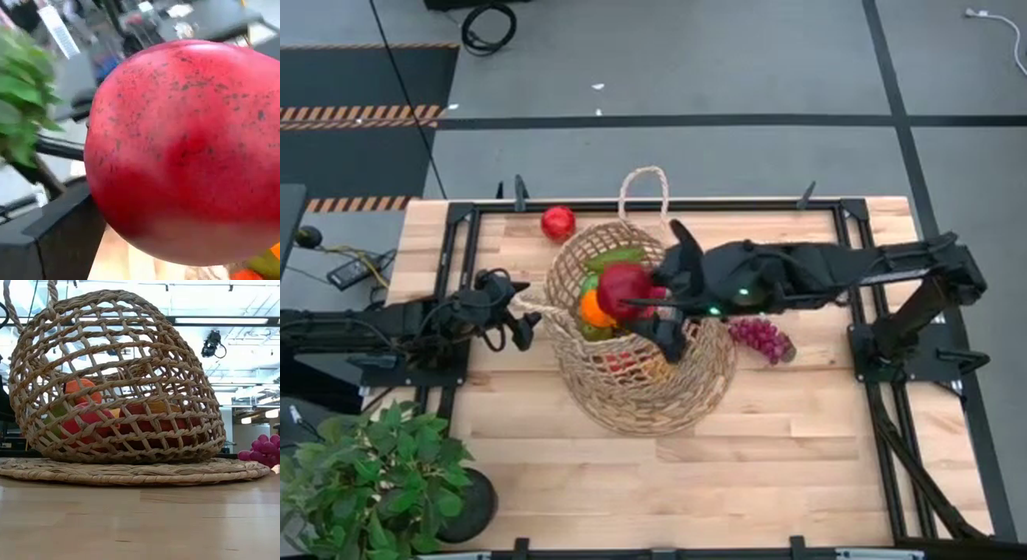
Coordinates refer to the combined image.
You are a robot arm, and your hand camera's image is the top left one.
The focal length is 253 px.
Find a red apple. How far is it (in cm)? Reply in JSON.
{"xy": [211, 147], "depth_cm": 6.4}
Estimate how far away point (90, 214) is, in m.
0.086
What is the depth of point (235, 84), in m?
0.065
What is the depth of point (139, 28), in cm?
58.5
